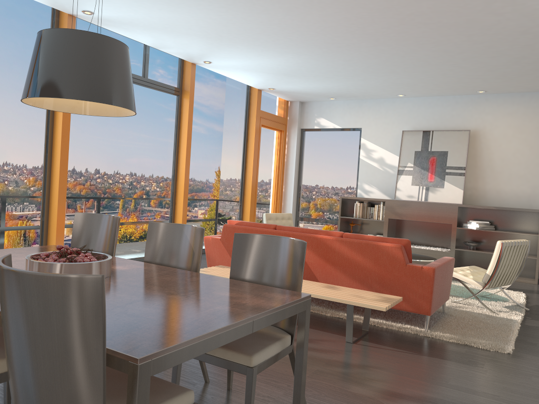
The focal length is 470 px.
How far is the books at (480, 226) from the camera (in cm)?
790.4
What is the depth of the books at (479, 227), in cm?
790.4
